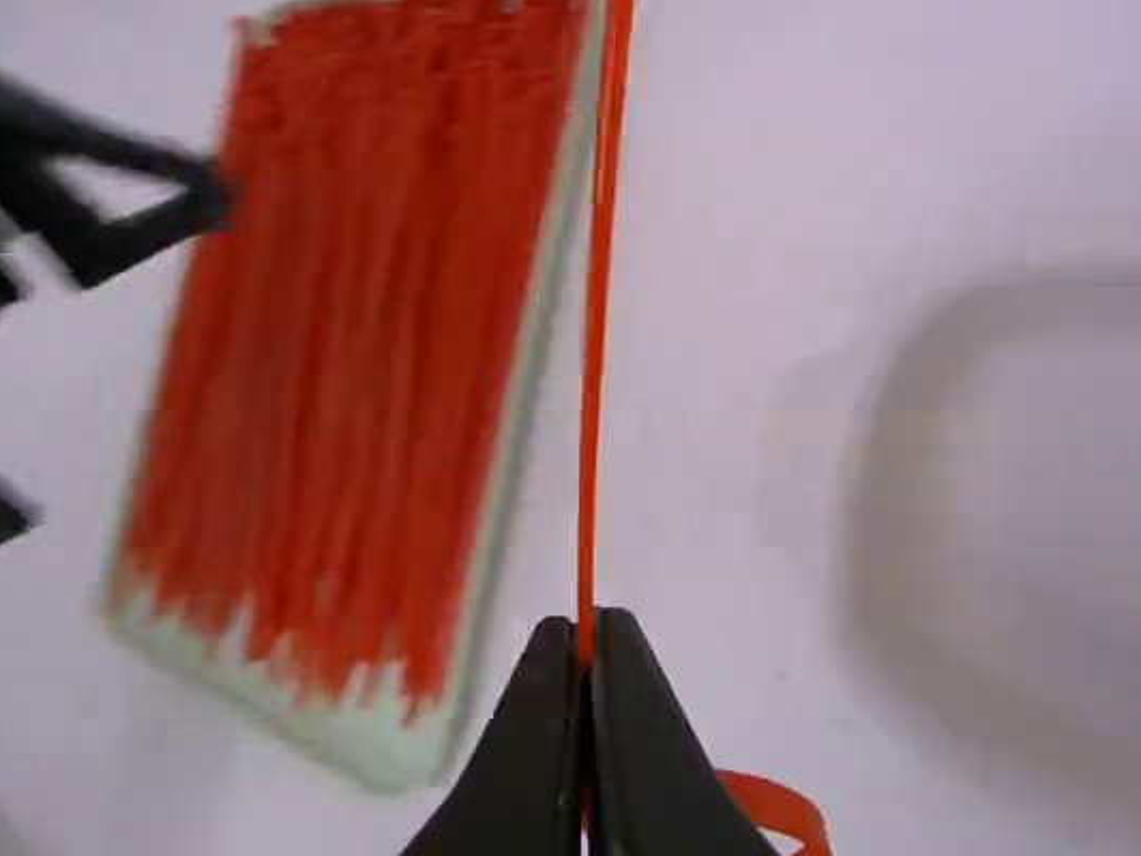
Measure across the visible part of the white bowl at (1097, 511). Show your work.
True span ≈ 14.3 cm
Opposite edges: (1055, 275), (1055, 777)
Span in pixels = 777 - 275 = 502 px
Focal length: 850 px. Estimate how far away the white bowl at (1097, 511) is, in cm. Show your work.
Depth = focal length · true span / span in pixels = 850 · 14.3 / 502 = 24.2 cm
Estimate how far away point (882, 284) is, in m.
0.281
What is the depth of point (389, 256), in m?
0.395
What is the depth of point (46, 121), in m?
0.213
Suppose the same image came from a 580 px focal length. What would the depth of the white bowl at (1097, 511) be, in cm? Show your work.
Depth = focal length · true span / span in pixels = 580 · 14.3 / 502 = 16.5 cm
